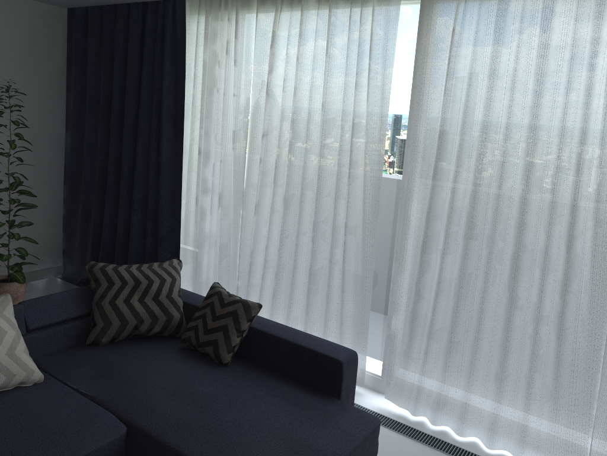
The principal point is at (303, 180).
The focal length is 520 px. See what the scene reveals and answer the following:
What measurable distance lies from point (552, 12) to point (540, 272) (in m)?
1.31

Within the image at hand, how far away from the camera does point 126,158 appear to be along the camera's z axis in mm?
4452

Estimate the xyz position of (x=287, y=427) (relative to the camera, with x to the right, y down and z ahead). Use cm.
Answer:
(-7, 113, 240)

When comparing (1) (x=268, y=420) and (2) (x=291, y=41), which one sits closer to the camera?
(1) (x=268, y=420)

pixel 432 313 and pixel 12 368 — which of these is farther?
pixel 432 313

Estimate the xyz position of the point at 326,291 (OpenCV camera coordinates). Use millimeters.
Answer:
(156, 734, 3498)

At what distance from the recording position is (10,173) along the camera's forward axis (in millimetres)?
4211

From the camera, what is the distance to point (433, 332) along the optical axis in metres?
3.04

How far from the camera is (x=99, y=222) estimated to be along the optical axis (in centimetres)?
478

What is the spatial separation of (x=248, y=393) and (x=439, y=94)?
75.7 inches

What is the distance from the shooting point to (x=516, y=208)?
276 cm

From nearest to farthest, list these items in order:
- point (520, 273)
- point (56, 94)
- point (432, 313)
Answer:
point (520, 273)
point (432, 313)
point (56, 94)

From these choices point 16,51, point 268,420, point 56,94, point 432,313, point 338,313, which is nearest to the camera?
point 268,420

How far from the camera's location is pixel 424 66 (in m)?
3.00

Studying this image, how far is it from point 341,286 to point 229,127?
1.44 meters

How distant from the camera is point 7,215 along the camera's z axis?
15.3 ft

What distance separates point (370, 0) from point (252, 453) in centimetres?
254

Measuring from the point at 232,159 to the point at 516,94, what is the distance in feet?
6.84

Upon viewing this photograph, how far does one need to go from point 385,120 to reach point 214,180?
1.49 meters

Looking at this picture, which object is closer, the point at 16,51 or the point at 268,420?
the point at 268,420

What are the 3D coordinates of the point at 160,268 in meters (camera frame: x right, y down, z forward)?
(-0.91, 0.55, 3.32)

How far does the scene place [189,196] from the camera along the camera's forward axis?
4.20 metres

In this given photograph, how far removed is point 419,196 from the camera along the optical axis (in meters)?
3.07
